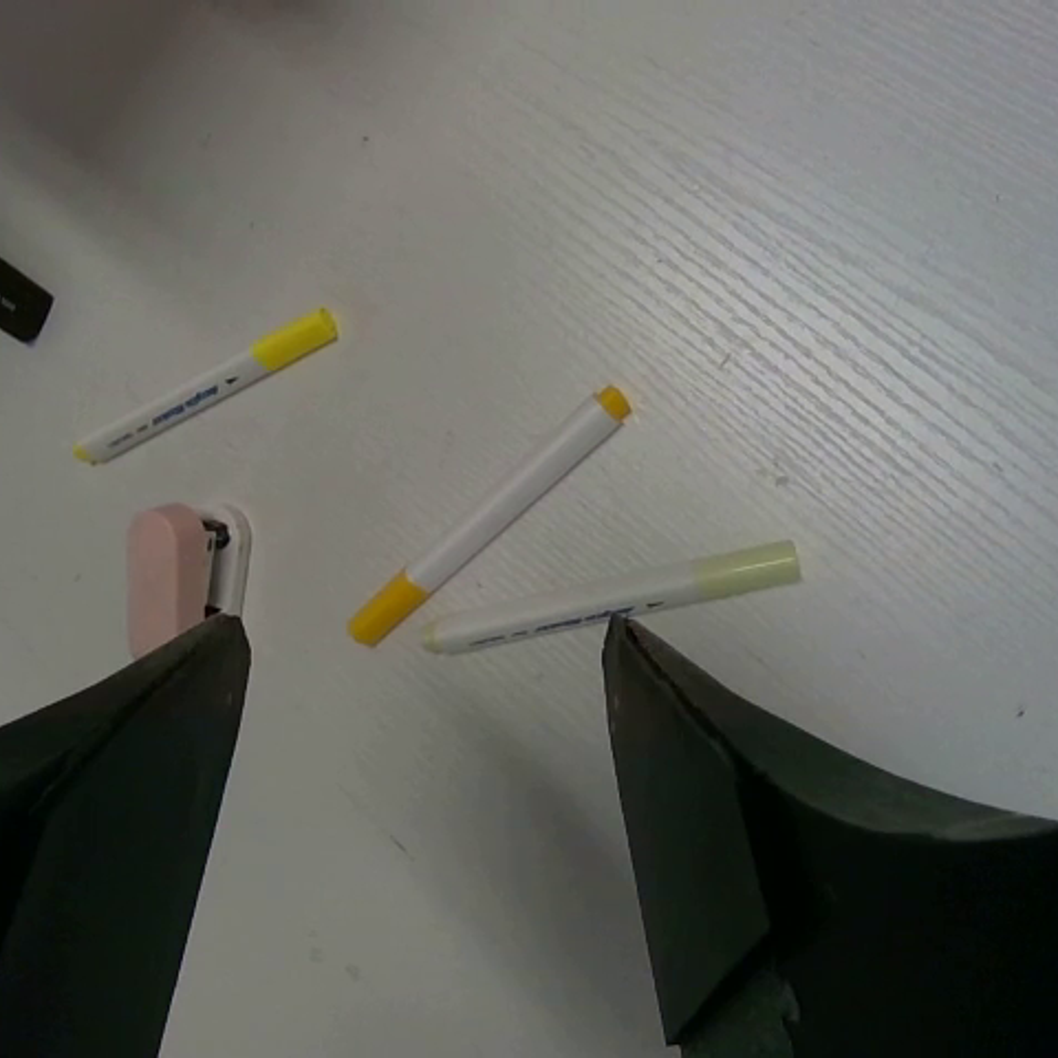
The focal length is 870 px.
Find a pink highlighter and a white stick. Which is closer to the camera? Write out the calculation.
Pink highlighter: at (188, 556), depth ≈ 29.5 cm
White stick: at (761, 567), depth ≈ 25.8 cm
Comparison: 25.8 < 29.5
Answer: white stick
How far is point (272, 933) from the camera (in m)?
0.323
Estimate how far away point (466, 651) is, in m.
0.293
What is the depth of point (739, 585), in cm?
26.0
